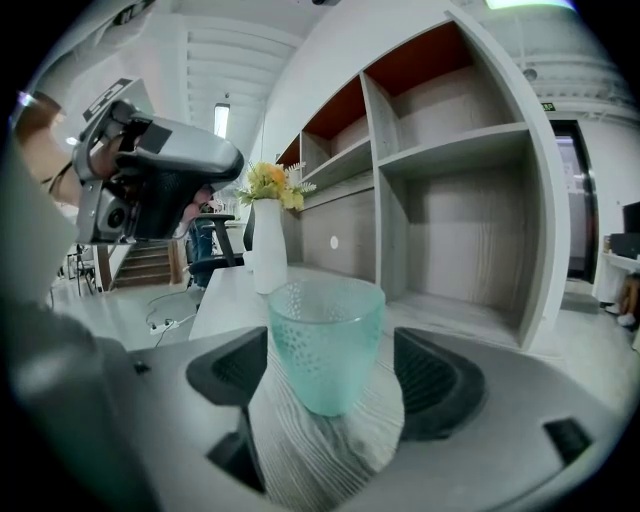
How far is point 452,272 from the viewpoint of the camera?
0.860 feet

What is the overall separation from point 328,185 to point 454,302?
52.6cm

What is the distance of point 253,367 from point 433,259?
14.49 inches

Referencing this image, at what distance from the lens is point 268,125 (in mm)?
1331

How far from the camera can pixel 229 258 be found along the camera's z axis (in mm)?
820

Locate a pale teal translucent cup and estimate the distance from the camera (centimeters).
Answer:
(325, 340), 6.3 centimeters

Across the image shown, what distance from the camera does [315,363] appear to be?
0.221ft

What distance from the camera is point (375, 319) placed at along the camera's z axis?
0.237ft

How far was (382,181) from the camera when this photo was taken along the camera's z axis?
10.12 inches

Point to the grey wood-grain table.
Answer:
(299, 451)

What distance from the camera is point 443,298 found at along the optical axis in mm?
268

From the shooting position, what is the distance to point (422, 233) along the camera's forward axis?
0.311 meters

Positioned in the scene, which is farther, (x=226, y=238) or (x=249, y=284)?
(x=226, y=238)

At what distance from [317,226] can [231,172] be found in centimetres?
58.8

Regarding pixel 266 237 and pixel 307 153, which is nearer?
pixel 266 237

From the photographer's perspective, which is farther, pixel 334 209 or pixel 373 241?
pixel 334 209

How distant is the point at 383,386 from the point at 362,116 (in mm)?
653

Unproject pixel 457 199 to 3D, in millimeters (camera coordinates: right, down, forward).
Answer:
(272, -114, 237)

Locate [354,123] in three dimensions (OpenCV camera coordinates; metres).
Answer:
(0.106, -0.460, 0.423)
